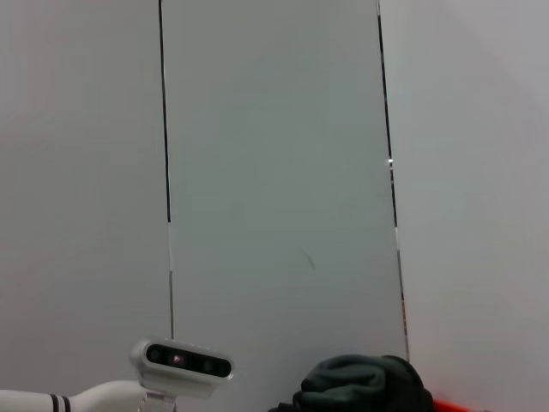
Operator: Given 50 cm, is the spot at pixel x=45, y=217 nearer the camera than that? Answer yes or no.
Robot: no
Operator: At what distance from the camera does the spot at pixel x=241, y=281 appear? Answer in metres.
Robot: 0.842 m
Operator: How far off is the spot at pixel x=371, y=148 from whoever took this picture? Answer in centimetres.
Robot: 92.5 cm
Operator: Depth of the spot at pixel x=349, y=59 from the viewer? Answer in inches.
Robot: 37.1 in
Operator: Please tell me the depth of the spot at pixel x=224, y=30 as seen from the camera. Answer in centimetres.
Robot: 89.9 cm
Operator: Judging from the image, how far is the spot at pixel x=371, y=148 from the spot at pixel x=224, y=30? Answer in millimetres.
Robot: 328 mm
